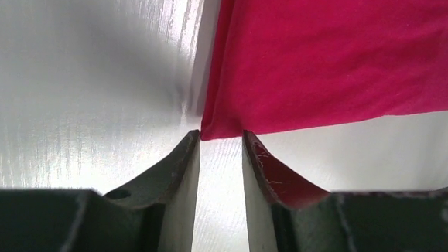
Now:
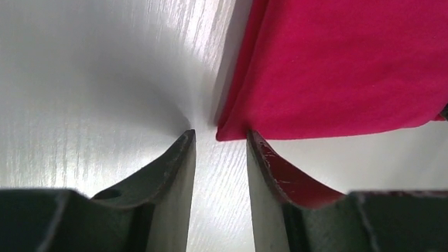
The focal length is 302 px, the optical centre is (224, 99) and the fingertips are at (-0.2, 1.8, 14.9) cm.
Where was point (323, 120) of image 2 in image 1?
[301, 111]
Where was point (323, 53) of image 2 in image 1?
[294, 47]
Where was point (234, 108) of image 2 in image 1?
[215, 107]
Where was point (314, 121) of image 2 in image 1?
[293, 112]
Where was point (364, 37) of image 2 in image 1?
[334, 29]
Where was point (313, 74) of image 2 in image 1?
[287, 67]
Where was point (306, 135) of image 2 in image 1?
[287, 127]
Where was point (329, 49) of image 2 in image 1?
[300, 42]
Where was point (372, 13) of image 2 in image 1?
[341, 6]
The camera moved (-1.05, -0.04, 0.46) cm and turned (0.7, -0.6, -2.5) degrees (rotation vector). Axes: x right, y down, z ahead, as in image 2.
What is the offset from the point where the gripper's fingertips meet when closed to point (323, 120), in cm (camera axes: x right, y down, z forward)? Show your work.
Match in image 1: (301, 111)
Lens distortion: small
Corrected for the turn = (301, 111) rotated by (-0.7, 0.6, 2.5) degrees = (304, 118)
Shift in x = 304 − 323 = -19 px
Pixels from centre = 304 − 224 = 80 px
Depth = (focal length × move right − pixels from centre × move ahead) / shift = (302 × (-1.05) − 80 × 0.46) / (-19) = (-317.1 − 36.8) / (-19) = -353.9 / (-19) = 18.6 cm
Right of the camera = (x − centre x) × depth / focal length = (323 − 224) × 18.6 / 302 = 6.1 cm
Down from the camera = (y − centre y) × depth / focal length = (120 − 99) × 18.6 / 302 = 1.3 cm
Offset = (right, down, depth) − fingertips = (6.1, 1.3, 18.6) − (-0.2, 1.8, 14.9) = (6.3, -0.5, 3.7) cm
Would closing now pinch that exact spot? no
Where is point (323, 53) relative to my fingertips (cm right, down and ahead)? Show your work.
Match in image 1: (294, 47)
Lens distortion: small
Corrected for the turn = (294, 47) rotated by (-0.7, 0.6, 2.5) degrees = (299, 54)
Shift in x = 299 − 323 = -24 px
Pixels from centre = 299 − 224 = 75 px
Depth = (focal length × move right − pixels from centre × move ahead) / shift = (302 × (-1.05) − 75 × 0.46) / (-24) = (-317.1 − 34.5) / (-24) = -351.6 / (-24) = 14.7 cm
Right of the camera = (x − centre x) × depth / focal length = (323 − 224) × 14.7 / 302 = 4.8 cm
Down from the camera = (y − centre y) × depth / focal length = (53 − 99) × 14.7 / 302 = -2.2 cm
Offset = (right, down, depth) − fingertips = (4.8, -2.2, 14.7) − (-0.2, 1.8, 14.9) = (5.0, -4.0, -0.2) cm
Would closing now pinch that exact spot? no
